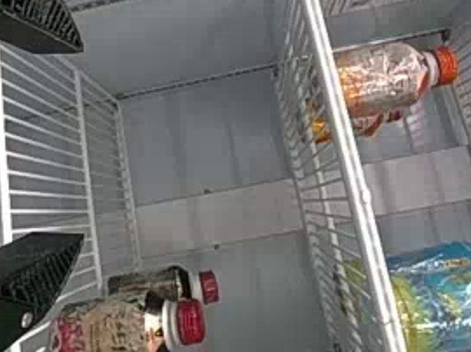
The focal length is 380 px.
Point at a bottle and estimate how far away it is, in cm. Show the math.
Pixel: (126, 321)
Edges: (54, 321), (203, 321)
Size in pixels = 203 - 54 = 149 px
True size: about 13.2 cm
Depth = focal length * true size / size in pixels = 380 * 13.2 / 149 = 33.7 cm
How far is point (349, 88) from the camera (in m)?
0.35
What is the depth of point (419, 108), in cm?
63.7
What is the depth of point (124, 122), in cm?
67.4
